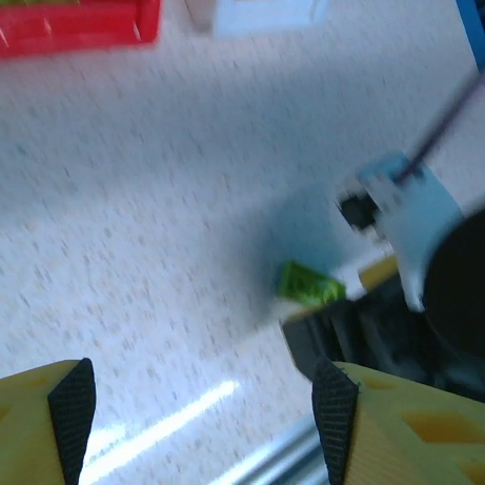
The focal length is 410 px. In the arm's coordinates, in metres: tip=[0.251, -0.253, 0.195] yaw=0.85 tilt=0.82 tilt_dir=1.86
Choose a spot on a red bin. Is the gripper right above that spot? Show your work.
Red bin: pixel (51, 18)
Where the gripper would land: (59, 337)
Gap right in the picture ≈ -0.025 m
Gap up in the picture ≈ 0.180 m
Picture right, in the arm's axes = (cos(yaw), sin(yaw)) = (cos(0.85), sin(0.85)) = (0.660, 0.751)
Picture up, in the arm's axes = (-sin(yaw), cos(yaw)) = (-0.751, 0.660)
Move = gap right · picture right + gap up · picture up = -0.025 · (0.660, 0.751) + 0.180 · (-0.751, 0.660) = (-0.152, 0.100) m
Target = tip + move = (0.251, -0.253) + (-0.152, 0.100) = (0.099, -0.153) m
Distance to move = √((-0.152)² + 0.100²) = 0.182 m
Lined up (within 0.02 m)? 0.182 ≥ 0.02, so no
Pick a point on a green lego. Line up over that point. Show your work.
Green lego: pixel (309, 285)
Where the gripper would land: (59, 337)
Gap right in the picture ≈ 0.191 m
Gap up in the picture ≈ 0.037 m
Picture right, in the arm's axes = (cos(yaw), sin(yaw)) = (cos(0.85), sin(0.85)) = (0.660, 0.751)
Picture up, in the arm's axes = (-sin(yaw), cos(yaw)) = (-0.751, 0.660)
Move = gap right · picture right + gap up · picture up = 0.191 · (0.660, 0.751) + 0.037 · (-0.751, 0.660) = (0.098, 0.168) m
Target = tip + move = (0.251, -0.253) + (0.098, 0.168) = (0.349, -0.085) m
Distance to move = √(0.098² + 0.168²) = 0.194 m
Lined up before the move (within 0.02 m)? 0.194 ≥ 0.02, so no
